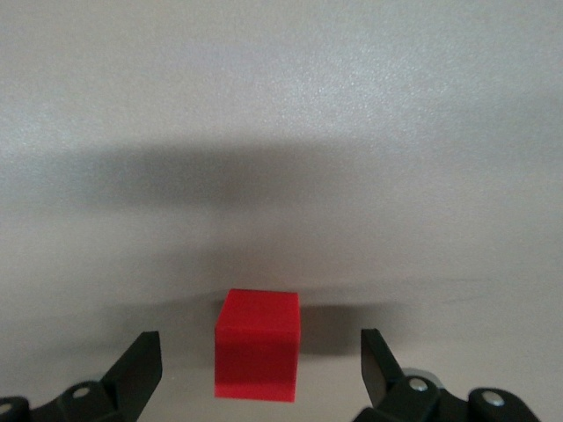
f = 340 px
Question: Check whether the red cube sits less than 2 centimetres away from the jaw tips. Return a boolean.
Answer: false

